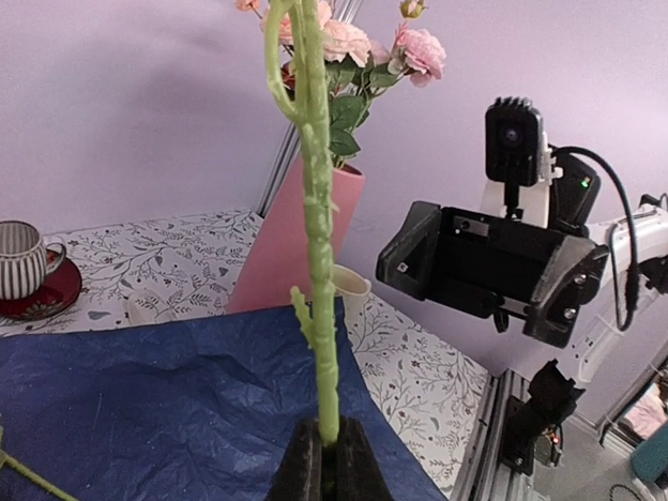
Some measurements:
Query: How far away does the spot at pixel (328,66) sit from the point where this was shot? In cm, please. Leave out the unit.
Result: 37.4
Query: What's the z-distance of the spot at pixel (123,470) from the camera? In cm, please. Leave out the unit.
Result: 25.8
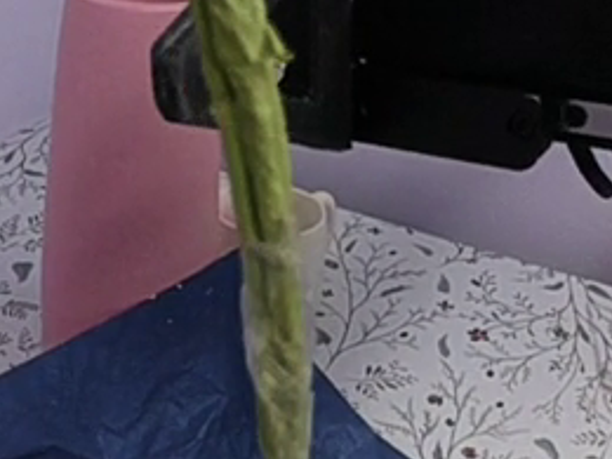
Query: How far away does the spot at pixel (154,304) sit from the point where this was shot? In cm, please. Leave out the unit.
Result: 47.0
Query: What's the z-distance of the pink vase at (130,158) from the camera? In cm, please. Leave out the unit.
Result: 43.4
